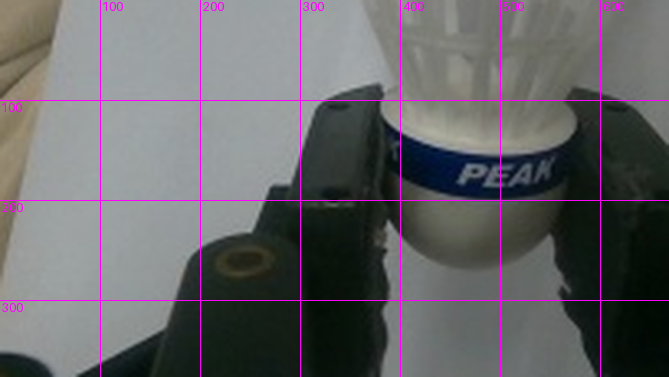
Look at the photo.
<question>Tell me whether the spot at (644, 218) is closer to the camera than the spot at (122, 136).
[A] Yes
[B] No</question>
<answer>A</answer>
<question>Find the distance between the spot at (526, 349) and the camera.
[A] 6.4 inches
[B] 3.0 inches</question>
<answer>A</answer>
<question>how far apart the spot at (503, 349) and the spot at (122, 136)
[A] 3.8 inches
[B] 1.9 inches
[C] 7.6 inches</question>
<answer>A</answer>
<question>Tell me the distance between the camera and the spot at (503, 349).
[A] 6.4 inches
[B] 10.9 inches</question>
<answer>A</answer>
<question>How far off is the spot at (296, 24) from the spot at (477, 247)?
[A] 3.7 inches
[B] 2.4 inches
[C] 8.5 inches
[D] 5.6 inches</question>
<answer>A</answer>
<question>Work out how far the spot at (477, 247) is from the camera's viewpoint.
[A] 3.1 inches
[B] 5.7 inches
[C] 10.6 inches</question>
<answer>A</answer>
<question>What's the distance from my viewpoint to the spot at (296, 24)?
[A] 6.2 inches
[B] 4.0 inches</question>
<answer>A</answer>
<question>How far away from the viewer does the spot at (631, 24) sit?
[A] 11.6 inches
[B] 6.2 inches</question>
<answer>B</answer>
